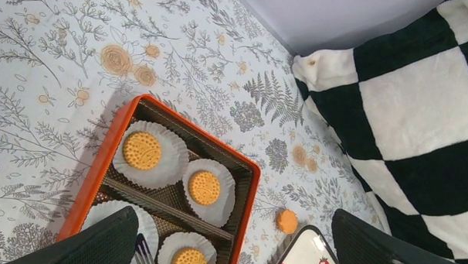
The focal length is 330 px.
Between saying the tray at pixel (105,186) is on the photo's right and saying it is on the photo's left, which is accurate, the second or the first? The second.
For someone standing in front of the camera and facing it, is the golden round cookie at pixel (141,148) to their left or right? Right.
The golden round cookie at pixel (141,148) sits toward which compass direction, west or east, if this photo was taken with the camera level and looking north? West.
